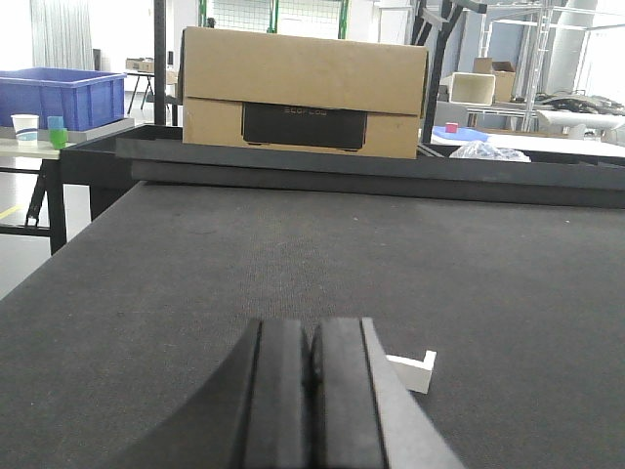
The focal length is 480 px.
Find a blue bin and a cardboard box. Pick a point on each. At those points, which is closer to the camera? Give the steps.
Blue bin: at (88, 97), depth ≈ 148.2 cm
Cardboard box: at (274, 92), depth ≈ 90.9 cm
Compare the depths: 90.9 < 148.2
Answer: cardboard box
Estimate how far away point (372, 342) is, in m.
0.100
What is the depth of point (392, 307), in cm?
50.7
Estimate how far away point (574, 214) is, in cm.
91.9
